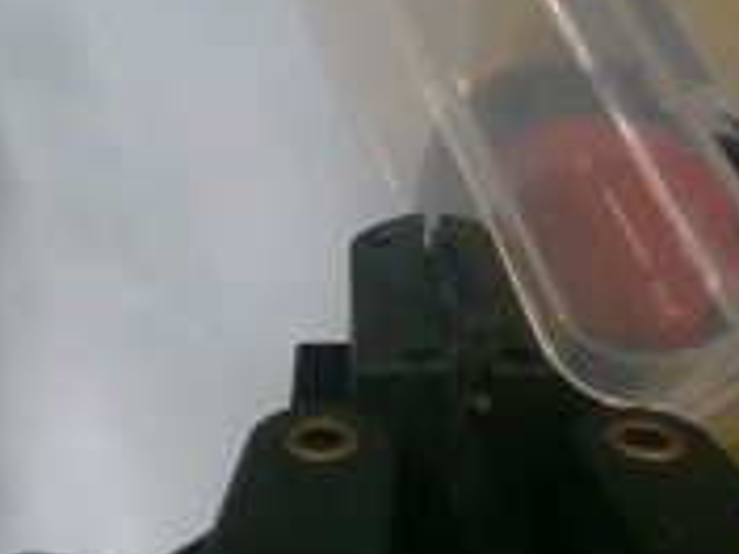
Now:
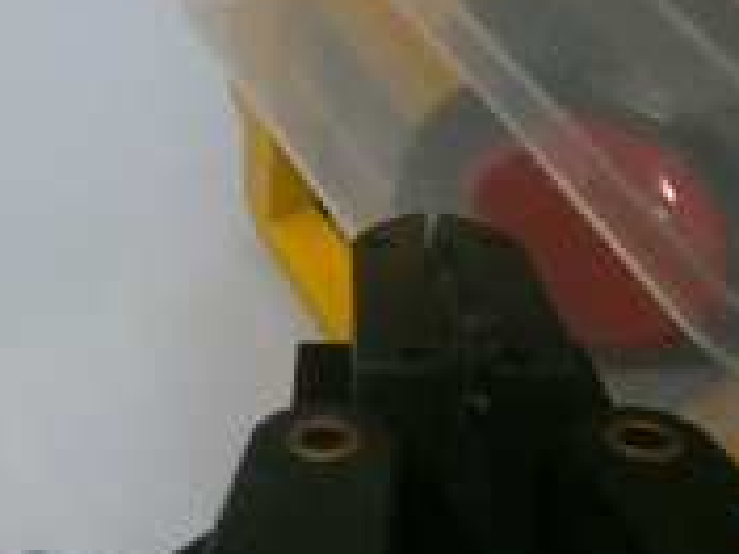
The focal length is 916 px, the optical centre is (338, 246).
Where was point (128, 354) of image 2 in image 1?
[332, 220]
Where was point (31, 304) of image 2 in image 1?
[251, 161]
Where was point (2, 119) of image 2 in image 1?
out of view
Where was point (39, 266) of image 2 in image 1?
[261, 129]
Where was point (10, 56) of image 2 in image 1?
out of view
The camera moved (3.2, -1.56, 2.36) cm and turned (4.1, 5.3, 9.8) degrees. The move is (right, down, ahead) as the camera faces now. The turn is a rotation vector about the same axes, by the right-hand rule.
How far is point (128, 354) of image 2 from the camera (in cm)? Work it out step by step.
Match in image 1: (332, 220)
Lens distortion: small
With the camera's turn undone = (332, 220) rotated by (-4.1, -5.3, -9.8) degrees = (249, 294)
Parallax in x = 249 − 128 = 121 px
Pixels from centre = 249 − 338 = -89 px
Depth = (focal length × move right − pixels from centre × move ahead) / parallax = (916 × 3.2 − (-89) × 2.36) / 121 = (2931.2 − (-210.04)) / 121 = 3141.24 / 121 = 26.0 cm
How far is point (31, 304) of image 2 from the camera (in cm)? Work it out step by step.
Match in image 1: (251, 161)
Lens distortion: small
With the camera's turn undone = (251, 161) rotated by (-4.1, -5.3, -9.8) degrees = (158, 249)
Parallax in x = 158 − 31 = 127 px
Pixels from centre = 158 − 338 = -180 px
Depth = (focal length × move right − pixels from centre × move ahead) / parallax = (916 × 3.2 − (-180) × 2.36) / 127 = (2931.2 − (-424.8)) / 127 = 3356 / 127 = 26.4 cm
